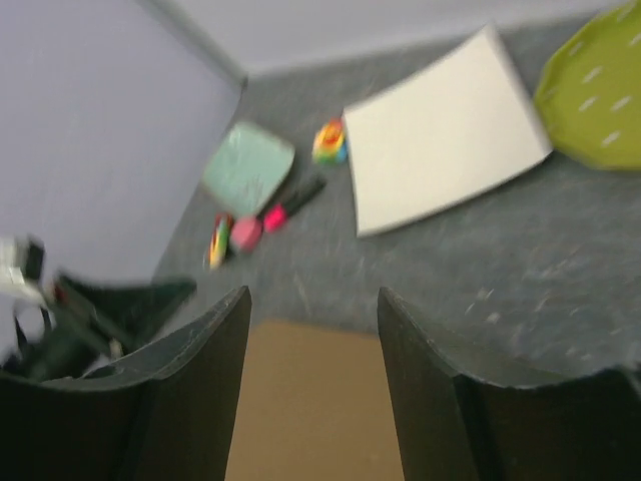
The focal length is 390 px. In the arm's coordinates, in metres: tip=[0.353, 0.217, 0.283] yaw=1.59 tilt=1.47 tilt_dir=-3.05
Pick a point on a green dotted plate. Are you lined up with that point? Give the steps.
Green dotted plate: at (588, 92)
Where the gripper would land if lowered vertically: (492, 404)
Gap right in the picture ≈ 0.163 m
Gap up in the picture ≈ 0.264 m
Picture right, in the arm's axes = (cos(yaw), sin(yaw)) = (cos(1.59), sin(1.59)) = (-0.019, 1.000)
Picture up, in the arm's axes = (-sin(yaw), cos(yaw)) = (-1.000, -0.019)
Move = gap right · picture right + gap up · picture up = 0.163 · (-0.019, 1.000) + 0.264 · (-1.000, -0.019) = (-0.267, 0.158) m
Goal = tip + move = (0.353, 0.217) + (-0.267, 0.158) = (0.086, 0.375) m
Length of the move = √((-0.267)² + 0.158²) = 0.310 m
Lined up (within 0.02 m)? 0.310 ≥ 0.02, so no
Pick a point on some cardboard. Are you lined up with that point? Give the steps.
Cardboard: at (314, 420)
Where the gripper would land if lowered vertically: (492, 404)
Gap right in the picture ≈ -0.141 m
Gap up in the picture ≈ -0.005 m
Picture right, in the arm's axes = (cos(yaw), sin(yaw)) = (cos(1.59), sin(1.59)) = (-0.019, 1.000)
Picture up, in the arm's axes = (-sin(yaw), cos(yaw)) = (-1.000, -0.019)
Move = gap right · picture right + gap up · picture up = -0.141 · (-0.019, 1.000) + (-0.005) · (-1.000, -0.019) = (0.008, -0.141) m
Goal = tip + move = (0.353, 0.217) + (0.008, -0.141) = (0.361, 0.076) m
Length of the move = √(0.008² + (-0.141)²) = 0.141 m
Lined up (within 0.02 m)? 0.141 ≥ 0.02, so no
